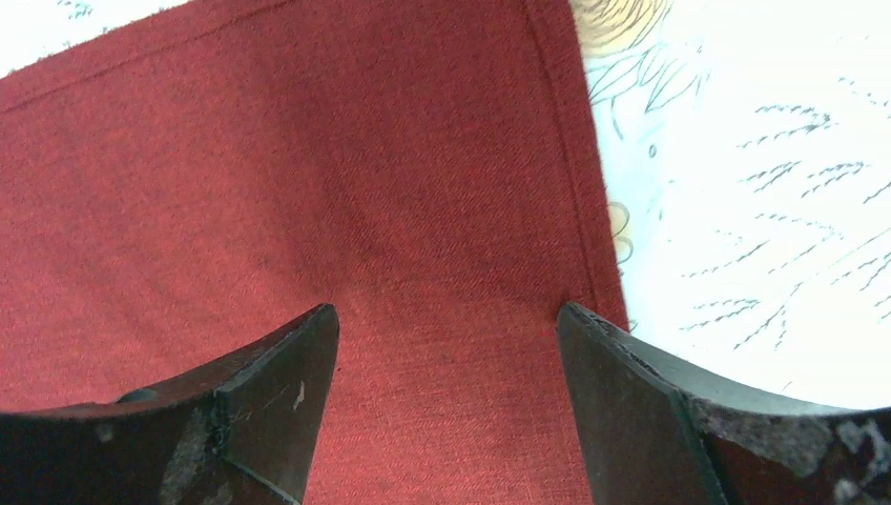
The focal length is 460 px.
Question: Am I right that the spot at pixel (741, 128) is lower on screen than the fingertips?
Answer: No.

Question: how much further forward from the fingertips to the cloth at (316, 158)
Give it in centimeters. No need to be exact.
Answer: Approximately 3 cm.

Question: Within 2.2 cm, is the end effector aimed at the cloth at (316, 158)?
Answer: No.

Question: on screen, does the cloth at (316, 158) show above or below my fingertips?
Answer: Above.

